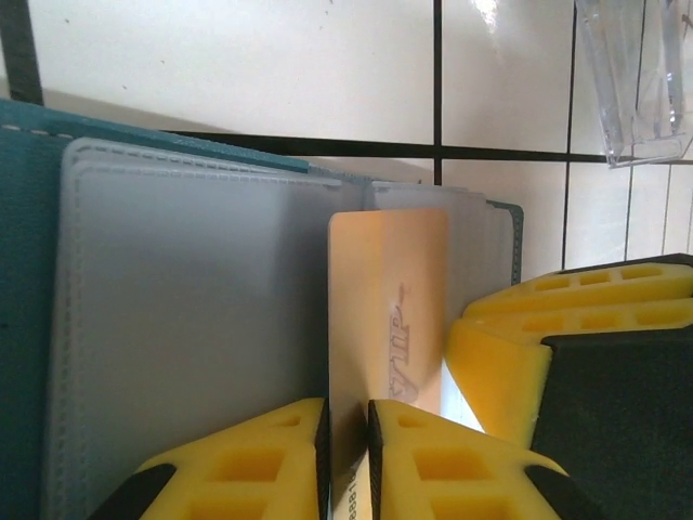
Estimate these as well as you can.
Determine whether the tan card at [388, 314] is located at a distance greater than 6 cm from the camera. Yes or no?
Yes
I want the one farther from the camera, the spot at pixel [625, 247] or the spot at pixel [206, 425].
Out of the spot at pixel [625, 247] and the spot at pixel [206, 425], the one further from the camera is the spot at pixel [625, 247].
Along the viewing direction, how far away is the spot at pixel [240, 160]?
The distance from the camera to the spot at pixel [240, 160] is 7.8 cm.
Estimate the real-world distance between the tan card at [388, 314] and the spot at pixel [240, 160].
The direct distance between the tan card at [388, 314] and the spot at pixel [240, 160] works out to 4.6 cm.
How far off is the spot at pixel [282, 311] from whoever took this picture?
Measured from the camera, the spot at pixel [282, 311] is 8.4 cm away.
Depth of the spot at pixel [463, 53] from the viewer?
From where the picture was taken, the spot at pixel [463, 53] is about 13.1 cm away.
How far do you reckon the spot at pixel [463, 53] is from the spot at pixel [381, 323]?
Between the spot at pixel [463, 53] and the spot at pixel [381, 323], the distance is 9.0 cm.
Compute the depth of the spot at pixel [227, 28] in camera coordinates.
The spot at pixel [227, 28] sits 8.0 cm from the camera.
